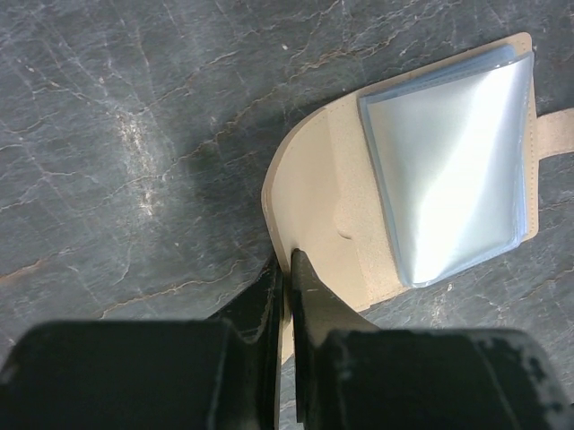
**Estimate the distance from the camera to the card holder at pixel [314, 188]. Answer in cm. Just the number.**
15.0

**Distance, the card holder at pixel [314, 188] to the spot at pixel [227, 267] in cm? Just the number.**
5.3

**If I'm looking through this camera, how far away is the spot at pixel [170, 300] in cm? Just the number.**
15.9

**distance camera the spot at pixel [224, 173]
Answer in cm. Just the number.**
14.6

